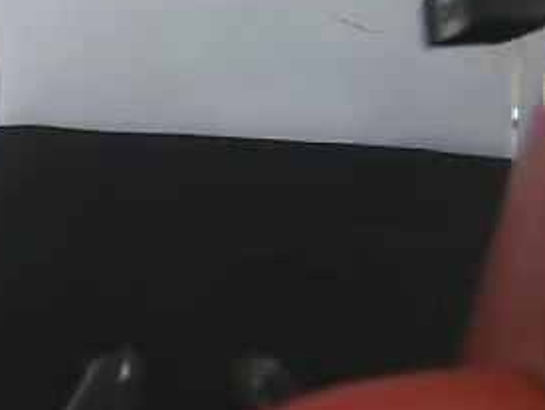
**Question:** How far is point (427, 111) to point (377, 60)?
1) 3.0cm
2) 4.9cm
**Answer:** 2) 4.9cm

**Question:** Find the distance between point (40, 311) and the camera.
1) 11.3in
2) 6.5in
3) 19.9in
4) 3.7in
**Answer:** 3) 19.9in

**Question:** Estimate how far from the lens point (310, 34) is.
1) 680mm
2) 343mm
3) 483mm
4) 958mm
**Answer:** 1) 680mm

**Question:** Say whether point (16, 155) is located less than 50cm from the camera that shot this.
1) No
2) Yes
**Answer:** 1) No

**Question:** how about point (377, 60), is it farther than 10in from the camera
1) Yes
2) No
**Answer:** 1) Yes

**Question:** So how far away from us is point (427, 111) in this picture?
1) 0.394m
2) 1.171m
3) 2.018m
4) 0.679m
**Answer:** 4) 0.679m

